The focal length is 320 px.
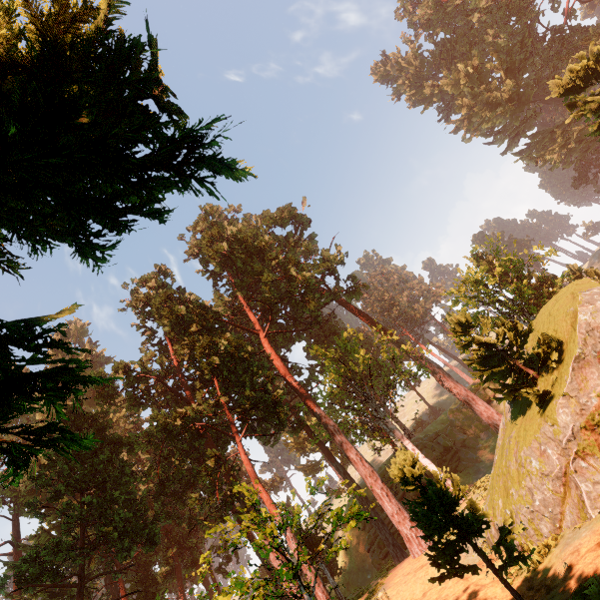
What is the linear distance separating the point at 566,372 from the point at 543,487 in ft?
11.0

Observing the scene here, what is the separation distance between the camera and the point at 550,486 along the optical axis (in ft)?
29.7

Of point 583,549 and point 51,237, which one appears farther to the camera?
point 583,549

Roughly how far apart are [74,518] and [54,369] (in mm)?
22099

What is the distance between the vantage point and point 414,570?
1612 cm

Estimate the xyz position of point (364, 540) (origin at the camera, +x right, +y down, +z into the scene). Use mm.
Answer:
(7277, 27270, 36026)

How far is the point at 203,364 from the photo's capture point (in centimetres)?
2262

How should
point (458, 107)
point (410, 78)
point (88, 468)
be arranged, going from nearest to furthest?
point (88, 468) → point (458, 107) → point (410, 78)

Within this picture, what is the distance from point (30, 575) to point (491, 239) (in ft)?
119

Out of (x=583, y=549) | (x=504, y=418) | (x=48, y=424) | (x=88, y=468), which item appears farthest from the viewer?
(x=88, y=468)

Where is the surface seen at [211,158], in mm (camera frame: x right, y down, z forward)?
(-931, -1474, 3324)

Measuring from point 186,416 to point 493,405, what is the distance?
39178 mm

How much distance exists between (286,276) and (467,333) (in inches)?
838

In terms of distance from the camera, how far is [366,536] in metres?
35.4

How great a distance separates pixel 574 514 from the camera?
8.40m

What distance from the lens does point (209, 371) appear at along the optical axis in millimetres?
22215

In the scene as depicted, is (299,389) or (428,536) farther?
(299,389)

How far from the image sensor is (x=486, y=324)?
12545 mm

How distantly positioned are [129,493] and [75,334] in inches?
2260

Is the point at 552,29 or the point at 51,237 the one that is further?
the point at 552,29

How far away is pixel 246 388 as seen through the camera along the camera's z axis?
74.3 ft

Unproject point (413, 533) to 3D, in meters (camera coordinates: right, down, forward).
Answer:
(6.64, 13.71, 18.71)

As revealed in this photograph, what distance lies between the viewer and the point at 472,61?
56.9 meters
